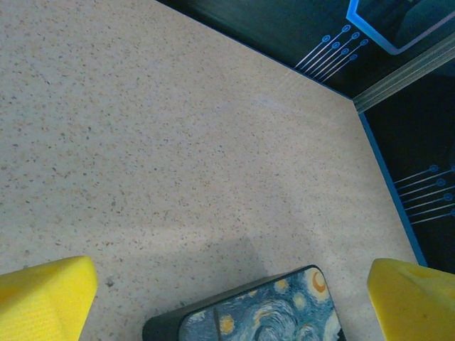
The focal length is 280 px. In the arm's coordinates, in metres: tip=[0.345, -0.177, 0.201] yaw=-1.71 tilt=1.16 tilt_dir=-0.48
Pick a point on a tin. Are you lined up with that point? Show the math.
Tin: pixel (270, 316)
Where the gripper would land if lowered vertically: (90, 311)
Error right in the picture ≈ 0.124 m
Error up in the picture ≈ -0.001 m
Picture right, in the arm's axes = (cos(yaw), sin(yaw)) = (cos(-1.71), sin(-1.71)) = (-0.139, -0.990)
Picture up, in the arm's axes = (-sin(yaw), cos(yaw)) = (0.990, -0.139)
Move = error right × picture right + error up × picture up = 0.124 × (-0.139, -0.990) + (-0.001) × (0.990, -0.139) = (-0.018, -0.123) m
Goal = tip + move = (0.345, -0.177) + (-0.018, -0.123) = (0.327, -0.300) m
Distance to move = √((-0.018)² + (-0.123)²) = 0.124 m
Lined up (within 0.02 m)? 0.124 ≥ 0.02, so no
